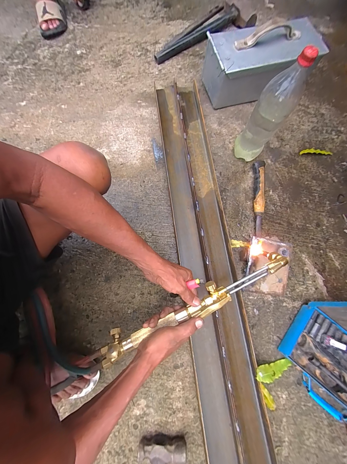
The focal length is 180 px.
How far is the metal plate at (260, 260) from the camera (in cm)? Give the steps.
Opposite edges: (272, 238), (265, 294)
True size ≈ 15.9 cm
Apparent size = √((272 − 265)² + (294 − 238)²) = 56 px
Distance from the camera = focal length × true size ÷ apparent size = 180 × 15.9 ÷ 56 = 51.1 cm
